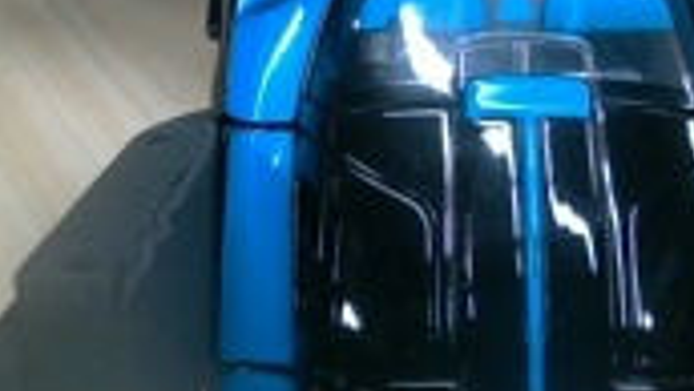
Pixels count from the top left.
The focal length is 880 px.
Pixel (353, 300) lies at roughly 8 cm from the camera.
The range from the camera to pixel (445, 368) is 8 cm.
The camera sees pixel (308, 348) at a depth of 8 cm.
The distance between the lens and pixel (421, 179) is 8 cm.
Pixel (631, 171) lies at a distance from pixel (308, 348) of about 3 cm.
